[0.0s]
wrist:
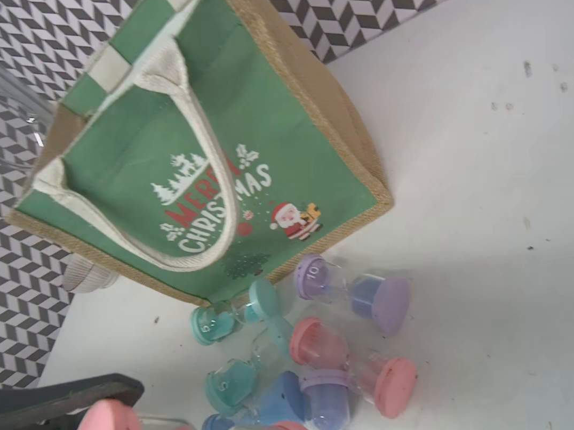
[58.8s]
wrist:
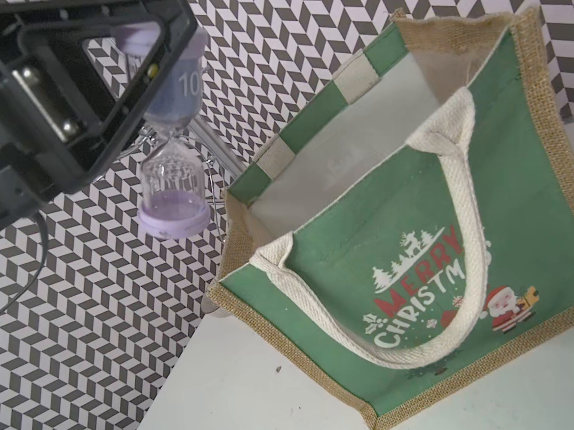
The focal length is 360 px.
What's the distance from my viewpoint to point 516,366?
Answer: 324 mm.
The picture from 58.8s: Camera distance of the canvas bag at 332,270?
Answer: 244 mm.
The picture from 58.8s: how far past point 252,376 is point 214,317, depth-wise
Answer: 187 mm.
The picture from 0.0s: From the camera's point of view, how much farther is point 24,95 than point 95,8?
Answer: 130 mm.
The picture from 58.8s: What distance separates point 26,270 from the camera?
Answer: 615 mm.
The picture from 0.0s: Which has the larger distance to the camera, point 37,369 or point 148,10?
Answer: Point 37,369.
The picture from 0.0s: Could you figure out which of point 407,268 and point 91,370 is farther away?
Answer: Point 91,370.
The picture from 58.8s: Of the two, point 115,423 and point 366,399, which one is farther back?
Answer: Point 115,423.
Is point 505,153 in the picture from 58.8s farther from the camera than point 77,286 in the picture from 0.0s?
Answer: No.
